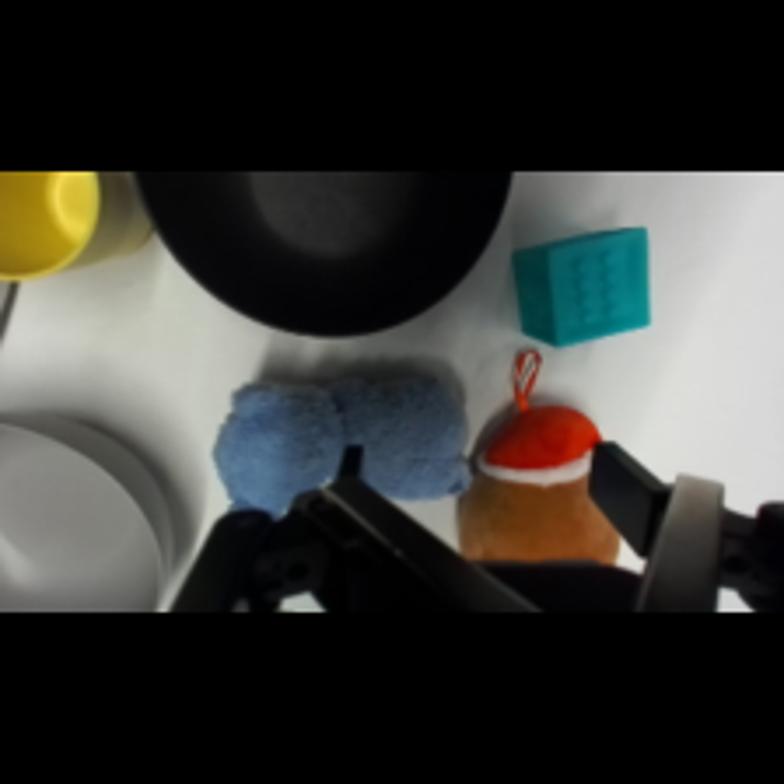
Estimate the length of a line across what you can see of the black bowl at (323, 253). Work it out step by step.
Real span ≈ 14.6 cm
Edges: (173, 253), (481, 253)
Span in pixels = 481 - 173 = 308 px
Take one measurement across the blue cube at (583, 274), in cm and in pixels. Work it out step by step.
Real span ≈ 5.2 cm
Edges: (579, 239), (592, 336)
Span in pixels = sqrt((592 - 579)^2 + (336 - 239)^2) = 98 px
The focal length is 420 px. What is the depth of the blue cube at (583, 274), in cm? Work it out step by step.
Distance from the camera = focal length * real span / span in pixels = 420 * 5.2 / 98 = 22.3 cm
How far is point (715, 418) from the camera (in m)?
0.31
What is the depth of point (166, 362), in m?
0.27
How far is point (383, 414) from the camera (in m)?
0.24
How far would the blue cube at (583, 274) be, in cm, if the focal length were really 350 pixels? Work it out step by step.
Distance from the camera = focal length * real span / span in pixels = 350 * 5.2 / 98 = 18.6 cm
